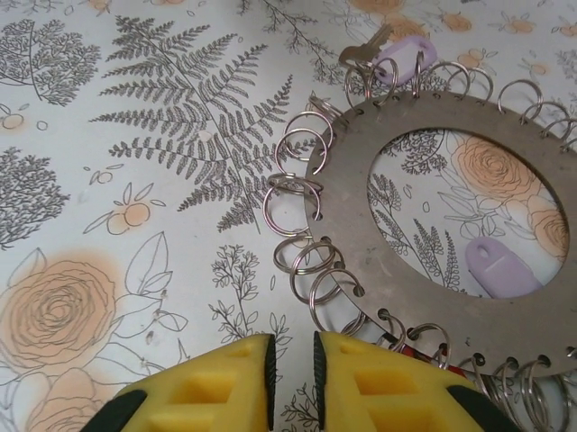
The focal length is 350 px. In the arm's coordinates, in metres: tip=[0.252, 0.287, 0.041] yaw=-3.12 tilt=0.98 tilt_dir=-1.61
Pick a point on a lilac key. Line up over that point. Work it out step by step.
Lilac key: at (498, 269)
Where the gripper would land: (287, 365)
Offset right in the image: about 0.085 m
Offset up in the image: about 0.034 m
Image right, in the arm's axes = (cos(yaw), sin(yaw)) = (cos(-3.12), sin(-3.12)) = (-1.000, -0.022)
Image up, in the arm's axes = (-sin(yaw), cos(yaw)) = (0.022, -1.000)
Move = offset right * image right + offset up * image up = 0.085 * (-1.000, -0.022) + 0.034 * (0.022, -1.000) = (-0.084, -0.036) m
Goal = tip + move = (0.252, 0.287) + (-0.084, -0.036) = (0.168, 0.251) m
Length of the move = sqrt((-0.084)^2 + (-0.036)^2) = 0.091 m
Lined up before the move (within 0.02 m)? 0.091 >= 0.02, so no
